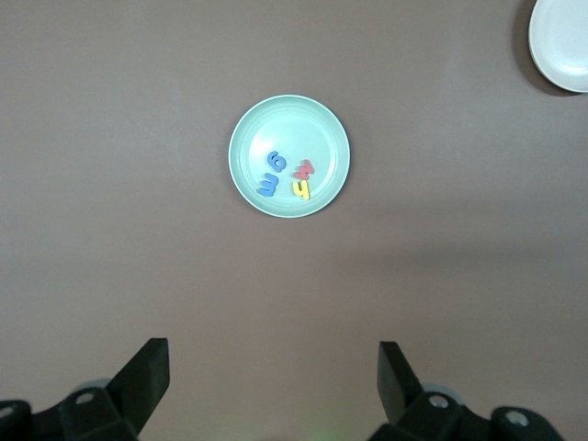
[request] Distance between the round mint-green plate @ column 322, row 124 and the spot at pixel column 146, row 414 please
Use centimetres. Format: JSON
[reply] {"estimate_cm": 52.5}
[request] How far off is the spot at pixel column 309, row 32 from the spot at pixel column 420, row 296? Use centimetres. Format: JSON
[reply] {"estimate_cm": 49.4}
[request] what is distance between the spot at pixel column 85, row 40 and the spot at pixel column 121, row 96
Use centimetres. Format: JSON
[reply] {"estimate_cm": 10.0}
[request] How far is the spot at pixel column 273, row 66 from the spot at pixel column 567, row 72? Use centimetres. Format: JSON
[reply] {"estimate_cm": 48.0}
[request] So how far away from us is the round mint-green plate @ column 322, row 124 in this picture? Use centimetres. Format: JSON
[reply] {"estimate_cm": 58.7}
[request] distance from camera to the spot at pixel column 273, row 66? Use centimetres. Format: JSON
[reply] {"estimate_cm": 58.2}
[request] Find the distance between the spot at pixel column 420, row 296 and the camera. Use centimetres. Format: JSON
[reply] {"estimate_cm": 65.0}
